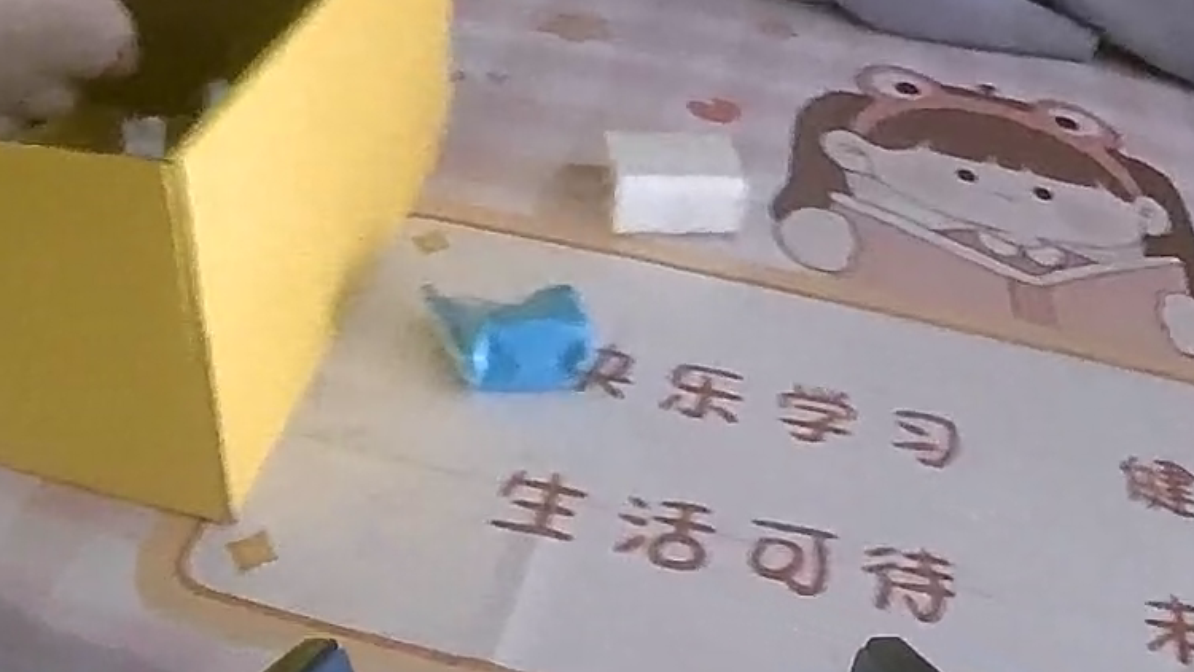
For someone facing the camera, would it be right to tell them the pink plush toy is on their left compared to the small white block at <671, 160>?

No

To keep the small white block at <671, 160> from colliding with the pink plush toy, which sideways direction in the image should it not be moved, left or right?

Left

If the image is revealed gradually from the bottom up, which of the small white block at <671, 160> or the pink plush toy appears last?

The pink plush toy

